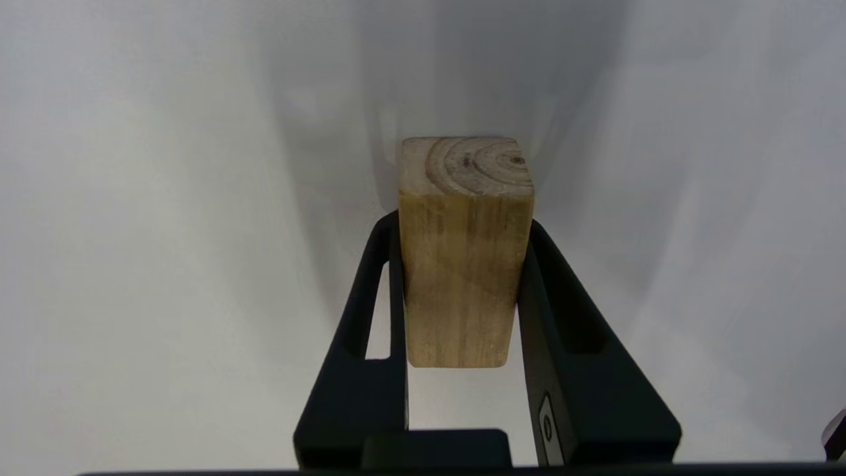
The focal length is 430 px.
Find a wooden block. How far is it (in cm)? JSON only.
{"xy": [465, 180], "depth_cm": 9.0}
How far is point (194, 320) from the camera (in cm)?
15.3
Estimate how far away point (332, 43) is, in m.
0.097
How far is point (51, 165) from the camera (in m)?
0.115
